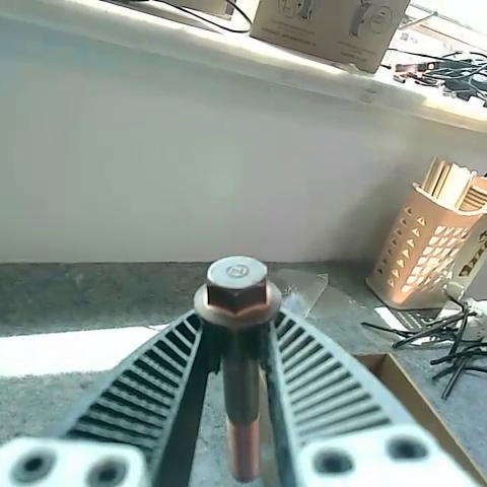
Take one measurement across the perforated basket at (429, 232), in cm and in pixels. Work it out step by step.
Real span: about 9.1 cm
Edges: (388, 236), (451, 265)
Apparent span = sqrt((451 - 388)^2 + (265 - 236)^2) = 69 px
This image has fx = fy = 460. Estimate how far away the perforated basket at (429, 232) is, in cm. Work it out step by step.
Depth = focal length * real span / apparent span = 460 * 9.1 / 69 = 60.7 cm
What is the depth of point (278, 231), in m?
0.614
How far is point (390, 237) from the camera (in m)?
0.626
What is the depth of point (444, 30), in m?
1.075
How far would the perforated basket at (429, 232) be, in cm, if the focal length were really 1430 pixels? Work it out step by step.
Depth = focal length * real span / apparent span = 1430 * 9.1 / 69 = 188.6 cm
